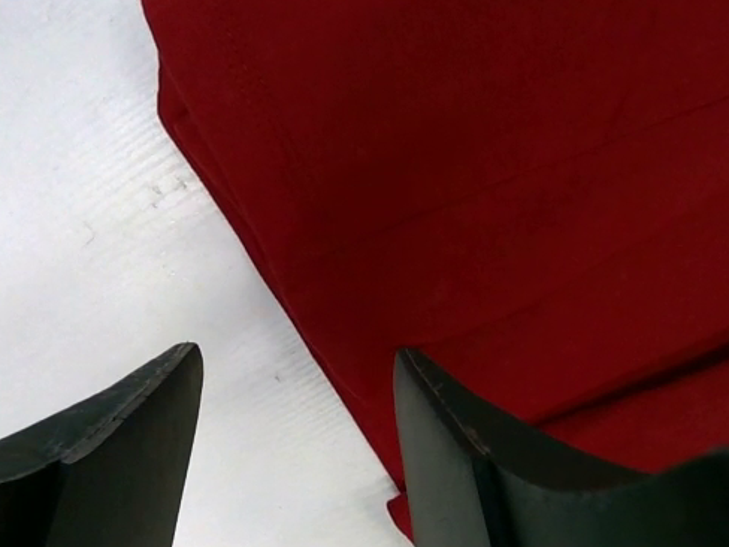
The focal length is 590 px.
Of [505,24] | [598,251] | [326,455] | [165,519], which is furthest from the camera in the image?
[326,455]

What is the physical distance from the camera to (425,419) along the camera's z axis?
0.109 meters

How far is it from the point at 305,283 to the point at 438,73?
8.0cm

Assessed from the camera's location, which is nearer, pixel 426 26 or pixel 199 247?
pixel 426 26

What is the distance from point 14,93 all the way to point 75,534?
173mm

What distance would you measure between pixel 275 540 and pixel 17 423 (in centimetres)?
12.2

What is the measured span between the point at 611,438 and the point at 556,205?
0.285 ft

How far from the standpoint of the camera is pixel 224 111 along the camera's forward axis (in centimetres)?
17.8

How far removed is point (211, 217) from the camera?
0.669 ft

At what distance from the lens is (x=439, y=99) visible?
18.6cm

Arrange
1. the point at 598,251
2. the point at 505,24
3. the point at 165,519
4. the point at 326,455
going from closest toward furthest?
the point at 165,519 < the point at 505,24 < the point at 598,251 < the point at 326,455

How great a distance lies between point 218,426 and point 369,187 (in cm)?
11.5

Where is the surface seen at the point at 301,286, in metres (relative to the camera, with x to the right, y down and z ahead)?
(-0.022, 0.005, 0.203)

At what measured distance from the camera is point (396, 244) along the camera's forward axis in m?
0.200

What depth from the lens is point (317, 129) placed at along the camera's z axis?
0.618ft

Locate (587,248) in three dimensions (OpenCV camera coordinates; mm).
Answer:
(74, -8, 200)

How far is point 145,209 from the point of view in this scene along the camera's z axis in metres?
0.204

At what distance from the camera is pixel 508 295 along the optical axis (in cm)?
20.5

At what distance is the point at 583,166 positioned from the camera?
191 millimetres

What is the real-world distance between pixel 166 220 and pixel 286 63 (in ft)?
0.227

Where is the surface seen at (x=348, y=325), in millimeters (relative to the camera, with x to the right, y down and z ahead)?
(-6, 19, 208)

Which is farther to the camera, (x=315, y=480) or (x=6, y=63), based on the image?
(x=315, y=480)

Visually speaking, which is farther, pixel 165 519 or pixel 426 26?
pixel 426 26
